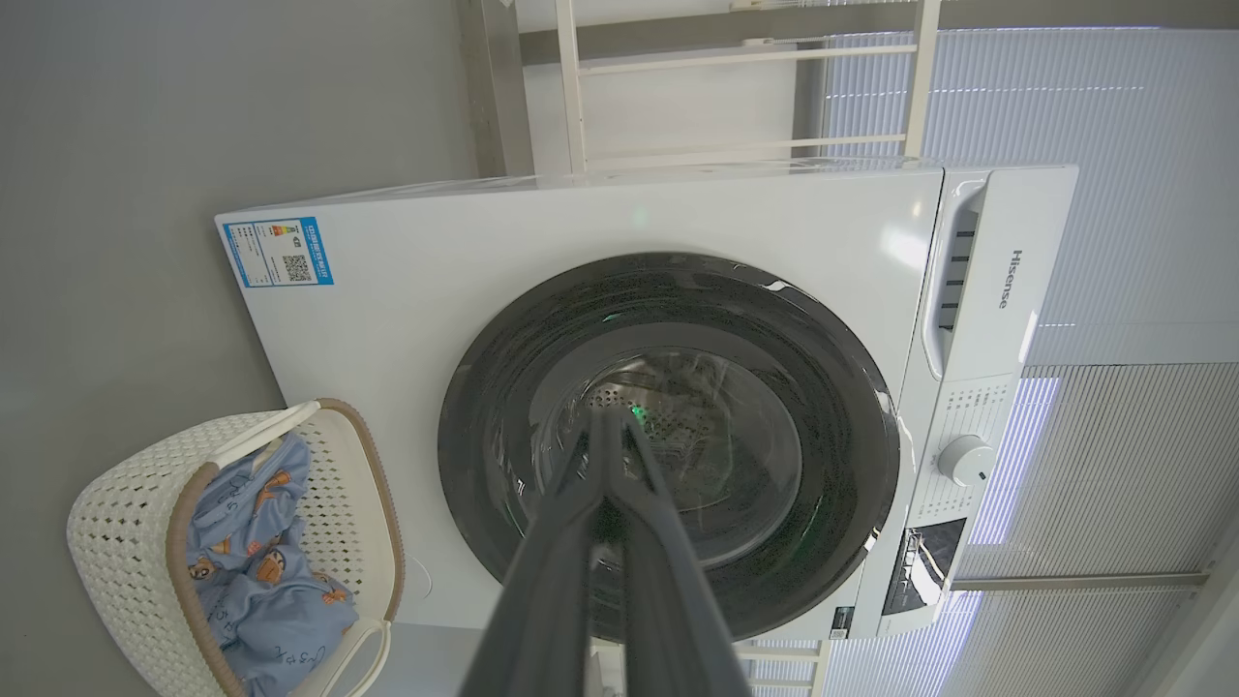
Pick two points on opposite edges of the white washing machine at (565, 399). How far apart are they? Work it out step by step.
Real size: about 75.0 cm
Opposite edges: (287, 399), (1011, 399)
Size in pixels = 1011 - 287 = 724 px
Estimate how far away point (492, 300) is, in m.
0.45
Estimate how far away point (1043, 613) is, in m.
1.46
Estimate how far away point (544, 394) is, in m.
0.49
